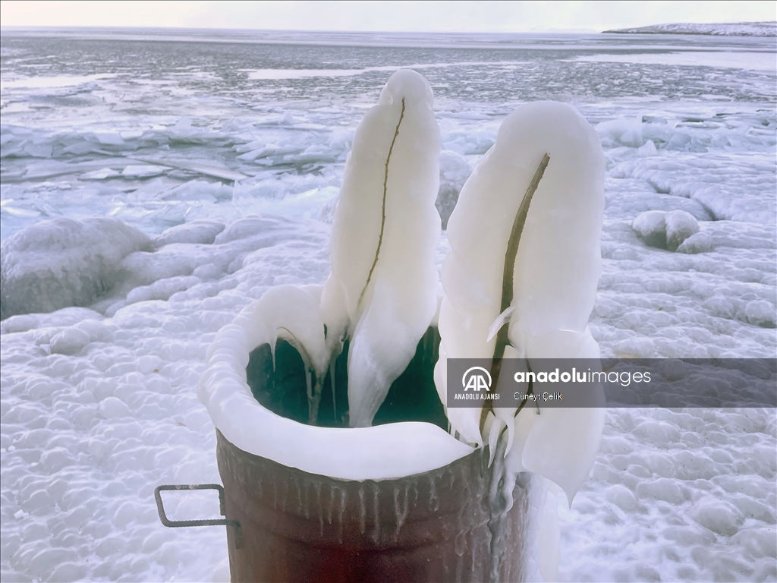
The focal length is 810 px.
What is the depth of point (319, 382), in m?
1.708
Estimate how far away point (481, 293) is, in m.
1.227
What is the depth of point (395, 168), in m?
1.513
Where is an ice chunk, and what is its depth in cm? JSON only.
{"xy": [387, 241], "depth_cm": 156.8}
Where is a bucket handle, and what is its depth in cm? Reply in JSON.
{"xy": [197, 521], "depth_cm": 149.0}
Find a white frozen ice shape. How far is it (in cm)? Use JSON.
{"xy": [535, 276], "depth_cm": 119.7}
